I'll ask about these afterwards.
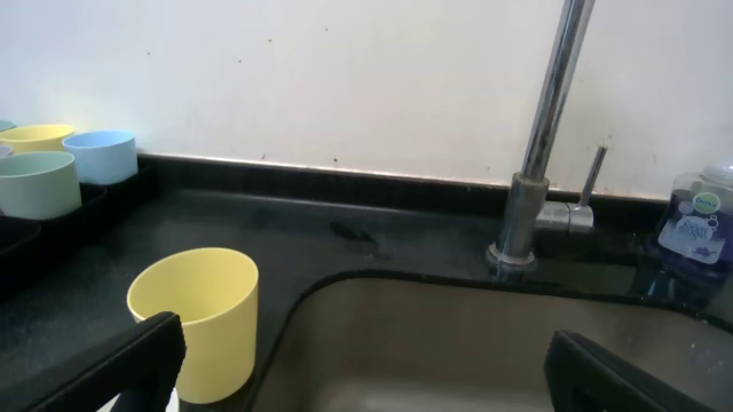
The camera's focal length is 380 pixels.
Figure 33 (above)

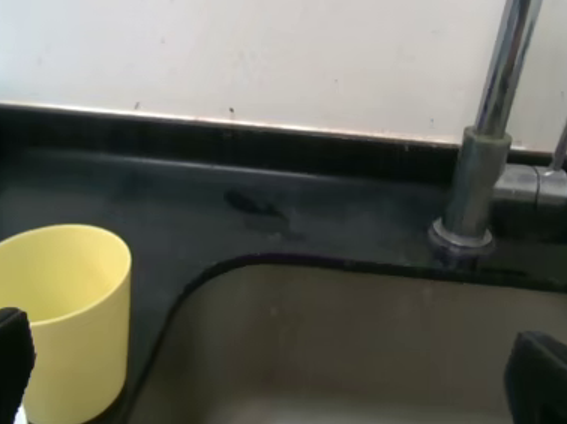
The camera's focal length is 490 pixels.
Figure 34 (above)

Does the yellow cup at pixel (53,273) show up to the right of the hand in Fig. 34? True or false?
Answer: False
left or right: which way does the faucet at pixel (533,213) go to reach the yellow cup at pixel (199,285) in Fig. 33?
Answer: Left
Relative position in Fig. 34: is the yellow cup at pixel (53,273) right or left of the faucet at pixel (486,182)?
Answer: Left
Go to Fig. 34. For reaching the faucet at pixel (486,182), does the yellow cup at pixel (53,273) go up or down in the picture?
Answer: Up
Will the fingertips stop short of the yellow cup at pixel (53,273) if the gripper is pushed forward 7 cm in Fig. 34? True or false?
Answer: True
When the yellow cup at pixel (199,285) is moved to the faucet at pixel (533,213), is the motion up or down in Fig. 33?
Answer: Up
